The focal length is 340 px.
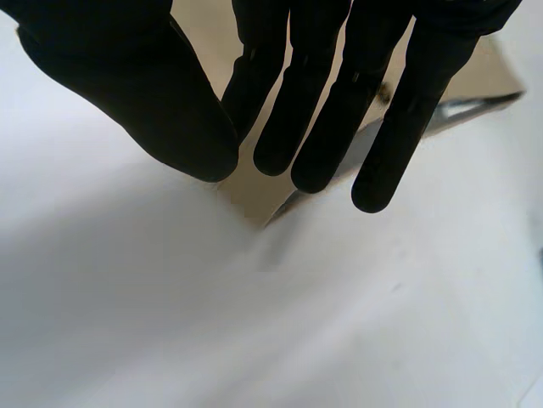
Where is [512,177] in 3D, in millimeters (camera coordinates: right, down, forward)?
(263, -26, 357)

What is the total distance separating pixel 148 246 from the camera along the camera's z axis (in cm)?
19.2

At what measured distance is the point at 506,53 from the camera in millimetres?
432

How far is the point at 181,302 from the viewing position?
19.1 cm

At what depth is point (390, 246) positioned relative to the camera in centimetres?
26.3

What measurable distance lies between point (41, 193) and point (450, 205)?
12.44 inches

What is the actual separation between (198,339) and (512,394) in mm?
266

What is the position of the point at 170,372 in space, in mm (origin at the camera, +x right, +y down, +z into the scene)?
(-53, 93, 179)

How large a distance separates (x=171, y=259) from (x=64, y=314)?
59 mm

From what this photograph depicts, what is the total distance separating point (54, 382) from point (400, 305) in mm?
223

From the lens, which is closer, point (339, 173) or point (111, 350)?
point (111, 350)

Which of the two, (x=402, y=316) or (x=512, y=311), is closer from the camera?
(x=402, y=316)

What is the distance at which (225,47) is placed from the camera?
0.250 m

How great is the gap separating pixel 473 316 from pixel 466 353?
3.1cm

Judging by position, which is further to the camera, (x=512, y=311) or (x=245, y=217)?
(x=512, y=311)

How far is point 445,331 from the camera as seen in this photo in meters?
0.262

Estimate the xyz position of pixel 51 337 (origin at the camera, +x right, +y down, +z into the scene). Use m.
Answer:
(-0.107, 0.067, 0.164)

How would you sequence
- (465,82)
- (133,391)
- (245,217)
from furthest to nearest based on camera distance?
(465,82) > (245,217) > (133,391)

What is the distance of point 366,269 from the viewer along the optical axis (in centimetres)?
24.7

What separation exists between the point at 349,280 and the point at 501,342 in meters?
0.163

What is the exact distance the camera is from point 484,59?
40.1 centimetres

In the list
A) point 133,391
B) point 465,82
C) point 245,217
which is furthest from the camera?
point 465,82

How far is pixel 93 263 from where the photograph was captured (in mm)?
179
